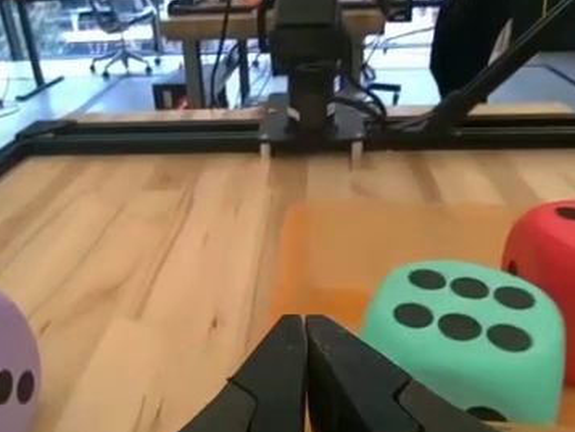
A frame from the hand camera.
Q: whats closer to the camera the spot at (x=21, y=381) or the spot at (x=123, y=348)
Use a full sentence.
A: Of the spot at (x=21, y=381) and the spot at (x=123, y=348), the camera is closer to the spot at (x=21, y=381).
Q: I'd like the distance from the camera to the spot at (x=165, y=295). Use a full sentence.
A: The range from the camera to the spot at (x=165, y=295) is 37.9 centimeters.
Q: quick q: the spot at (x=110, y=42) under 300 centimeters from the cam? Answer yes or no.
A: no
